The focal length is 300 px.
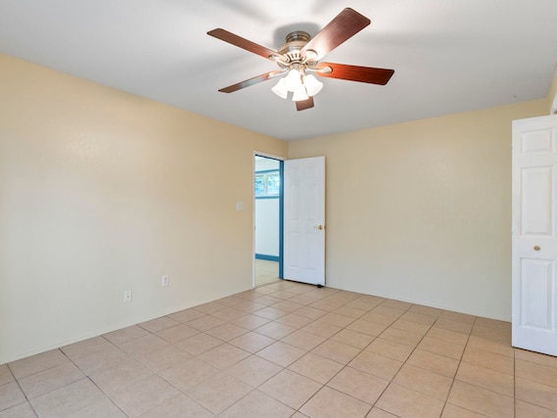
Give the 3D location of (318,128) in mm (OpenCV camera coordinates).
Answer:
(567, -1153, 4319)

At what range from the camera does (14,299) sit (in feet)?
7.54

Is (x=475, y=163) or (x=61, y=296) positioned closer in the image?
(x=61, y=296)

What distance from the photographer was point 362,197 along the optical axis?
4.36 meters

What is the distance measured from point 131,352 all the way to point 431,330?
112 inches

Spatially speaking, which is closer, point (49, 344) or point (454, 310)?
point (49, 344)

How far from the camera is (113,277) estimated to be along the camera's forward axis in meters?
2.92

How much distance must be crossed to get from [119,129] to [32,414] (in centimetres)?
238

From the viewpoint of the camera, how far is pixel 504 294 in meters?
3.38

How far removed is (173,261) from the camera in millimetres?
3442

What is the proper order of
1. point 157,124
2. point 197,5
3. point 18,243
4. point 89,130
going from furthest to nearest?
point 157,124 → point 89,130 → point 18,243 → point 197,5

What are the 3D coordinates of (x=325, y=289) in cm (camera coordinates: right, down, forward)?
(70, 122, 457)

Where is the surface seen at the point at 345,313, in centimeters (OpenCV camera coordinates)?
(77, 122, 352)

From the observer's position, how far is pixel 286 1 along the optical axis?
5.56 feet

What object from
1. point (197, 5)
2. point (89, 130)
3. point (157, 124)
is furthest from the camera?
point (157, 124)

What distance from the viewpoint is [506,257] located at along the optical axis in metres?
3.36

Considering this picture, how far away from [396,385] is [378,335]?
0.83 meters

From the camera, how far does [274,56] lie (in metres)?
1.84

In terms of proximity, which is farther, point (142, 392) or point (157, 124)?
point (157, 124)

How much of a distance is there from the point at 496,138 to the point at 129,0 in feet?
12.2

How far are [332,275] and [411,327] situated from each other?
1.60m

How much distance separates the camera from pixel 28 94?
2.38 metres

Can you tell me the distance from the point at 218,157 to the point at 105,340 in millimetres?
2430
